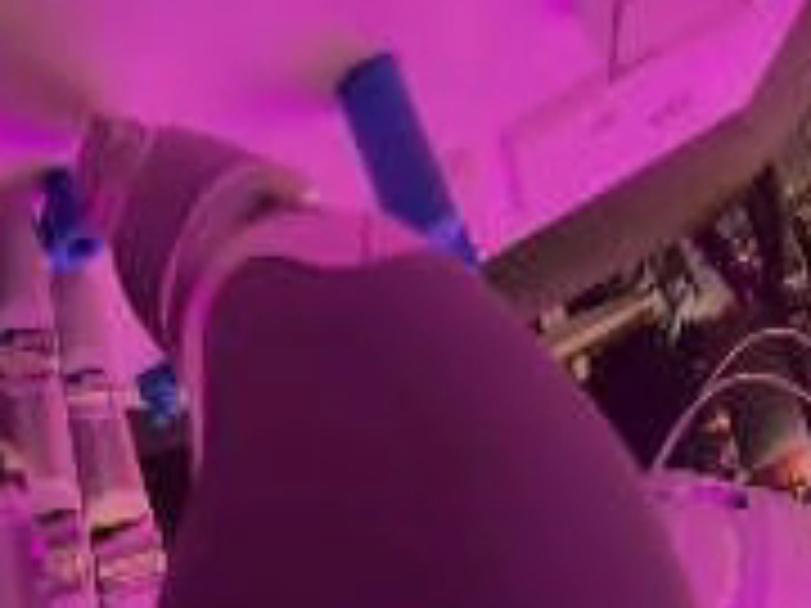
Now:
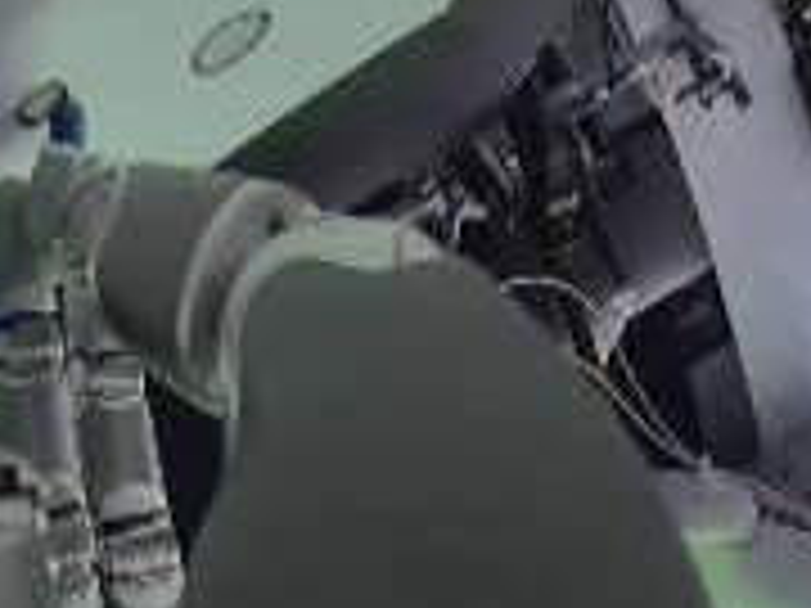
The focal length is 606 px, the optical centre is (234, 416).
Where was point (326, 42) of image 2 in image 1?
[686, 122]
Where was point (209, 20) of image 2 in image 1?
[663, 98]
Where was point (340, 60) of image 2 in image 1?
[683, 136]
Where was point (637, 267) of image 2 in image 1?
out of view
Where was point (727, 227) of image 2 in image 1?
out of view
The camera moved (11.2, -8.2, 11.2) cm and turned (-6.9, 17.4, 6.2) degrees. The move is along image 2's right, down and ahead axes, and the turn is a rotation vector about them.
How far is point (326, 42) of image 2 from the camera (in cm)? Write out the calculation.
Match in image 1: (686, 122)
Lens distortion: too large to triangulate
Depth ≈ 19.2 cm
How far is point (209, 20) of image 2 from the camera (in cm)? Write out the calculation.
Match in image 1: (663, 98)
Lens distortion: too large to triangulate
Depth ≈ 13.3 cm
